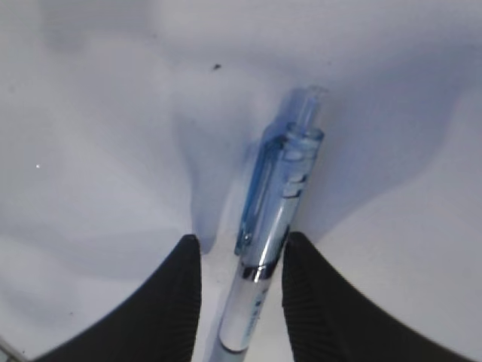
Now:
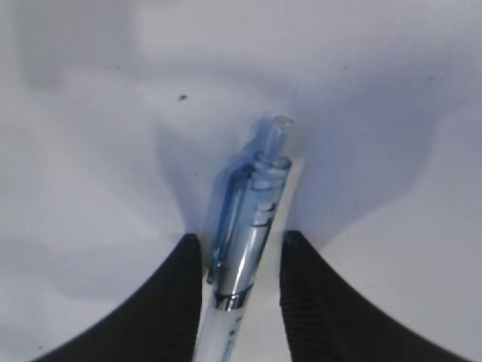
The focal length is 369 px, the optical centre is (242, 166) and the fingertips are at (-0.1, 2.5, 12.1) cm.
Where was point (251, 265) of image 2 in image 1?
[279, 236]
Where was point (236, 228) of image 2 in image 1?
[266, 199]
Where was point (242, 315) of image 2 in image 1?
[268, 287]
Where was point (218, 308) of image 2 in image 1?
[245, 278]
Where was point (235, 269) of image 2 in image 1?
[262, 241]
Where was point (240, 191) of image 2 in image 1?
[270, 163]
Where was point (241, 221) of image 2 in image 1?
[271, 192]
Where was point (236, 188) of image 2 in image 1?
[266, 160]
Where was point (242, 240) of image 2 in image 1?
[271, 211]
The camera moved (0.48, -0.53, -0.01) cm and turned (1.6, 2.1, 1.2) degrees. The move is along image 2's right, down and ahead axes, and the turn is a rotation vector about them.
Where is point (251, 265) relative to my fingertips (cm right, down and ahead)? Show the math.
In image 1: (279, 236)
Lens distortion: small
Without the rotation = (279, 236) rotated by (-1.6, -2.1, -1.2) degrees = (267, 246)
Shift in y = 246 - 265 = -19 px
Pixels from centre = 246 - 166 = 80 px
Depth = (focal length * move down - pixels from centre * move ahead) / shift = (369 * (-0.53) - 80 * (-0.01)) / (-19) = (-195.57 - (-0.8)) / (-19) = -194.77 / (-19) = 10.3 cm
Right of the camera = (x - centre x) * depth / focal length = (251 - 242) * 10.3 / 369 = 0.3 cm
Down from the camera = (y - centre y) * depth / focal length = (265 - 166) * 10.3 / 369 = 2.8 cm
Offset = (right, down, depth) - fingertips = (0.3, 2.8, 10.3) - (-0.1, 2.5, 12.1) = (0.4, 0.3, -1.8) cm
Would the fingertips close on that exact spot? yes
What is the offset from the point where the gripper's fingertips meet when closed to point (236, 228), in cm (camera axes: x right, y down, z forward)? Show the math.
In image 1: (266, 199)
Lens distortion: small
Without the rotation = (266, 199) rotated by (-1.6, -2.1, -1.2) degrees = (253, 209)
Shift in y = 209 - 228 = -19 px
Pixels from centre = 209 - 166 = 43 px
Depth = (focal length * move down - pixels from centre * move ahead) / shift = (369 * (-0.53) - 43 * (-0.01)) / (-19) = (-195.57 - (-0.43)) / (-19) = -195.14 / (-19) = 10.3 cm
Right of the camera = (x - centre x) * depth / focal length = (236 - 242) * 10.3 / 369 = -0.2 cm
Down from the camera = (y - centre y) * depth / focal length = (228 - 166) * 10.3 / 369 = 1.7 cm
Offset = (right, down, depth) - fingertips = (-0.2, 1.7, 10.3) - (-0.1, 2.5, 12.1) = (-0.1, -0.8, -1.8) cm
Would the fingertips close on that exact spot? maybe
